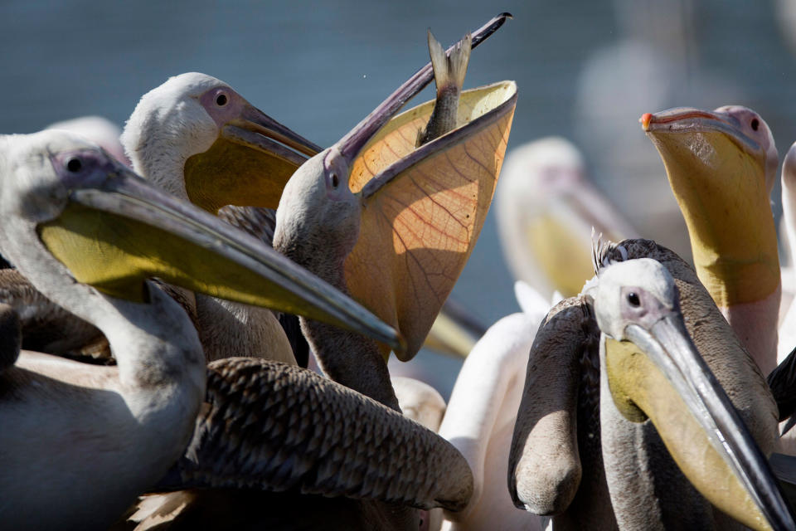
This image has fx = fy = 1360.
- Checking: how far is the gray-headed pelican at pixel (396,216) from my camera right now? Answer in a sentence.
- I'd estimate 1.54 meters.
